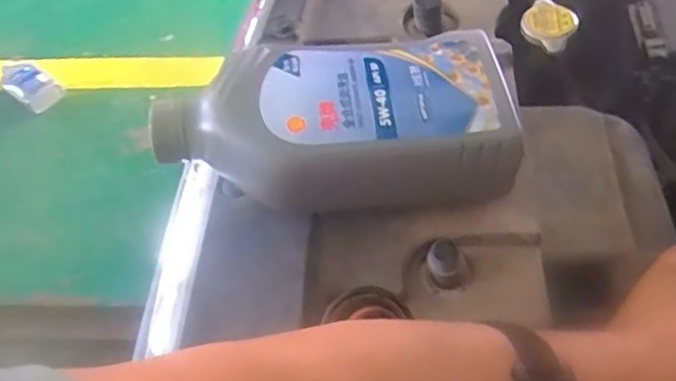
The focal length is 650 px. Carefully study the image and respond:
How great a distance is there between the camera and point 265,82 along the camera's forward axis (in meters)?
0.388

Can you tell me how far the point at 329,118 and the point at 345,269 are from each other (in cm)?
9.4

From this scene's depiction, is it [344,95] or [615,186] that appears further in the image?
[615,186]

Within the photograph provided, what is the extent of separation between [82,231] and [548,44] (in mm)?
1423

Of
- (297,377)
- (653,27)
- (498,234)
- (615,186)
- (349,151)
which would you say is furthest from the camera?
(653,27)

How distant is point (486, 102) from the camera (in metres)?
0.380

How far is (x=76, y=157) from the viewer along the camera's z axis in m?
1.741

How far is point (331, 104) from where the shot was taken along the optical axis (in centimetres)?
37.9

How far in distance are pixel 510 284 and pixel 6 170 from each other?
1.656 m

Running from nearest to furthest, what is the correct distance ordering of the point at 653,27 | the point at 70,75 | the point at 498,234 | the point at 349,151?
the point at 349,151 < the point at 498,234 < the point at 653,27 < the point at 70,75

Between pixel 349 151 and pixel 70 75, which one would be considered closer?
pixel 349 151

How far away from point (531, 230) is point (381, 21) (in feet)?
0.715

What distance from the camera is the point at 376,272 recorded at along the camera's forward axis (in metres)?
0.397

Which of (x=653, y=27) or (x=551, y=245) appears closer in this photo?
(x=551, y=245)

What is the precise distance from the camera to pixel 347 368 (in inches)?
10.05

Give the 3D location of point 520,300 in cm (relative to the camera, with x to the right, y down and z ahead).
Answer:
(10.9, 6.6, 38.7)

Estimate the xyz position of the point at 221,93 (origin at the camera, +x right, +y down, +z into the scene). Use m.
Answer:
(-0.069, -0.058, 0.388)

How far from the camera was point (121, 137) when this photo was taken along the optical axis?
1805mm

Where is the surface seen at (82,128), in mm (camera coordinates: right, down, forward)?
(-704, -172, 1810)

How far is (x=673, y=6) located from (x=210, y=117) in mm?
422

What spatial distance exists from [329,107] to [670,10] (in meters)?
0.363

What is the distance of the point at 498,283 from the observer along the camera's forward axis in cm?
39.2

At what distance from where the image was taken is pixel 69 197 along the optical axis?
5.505 feet
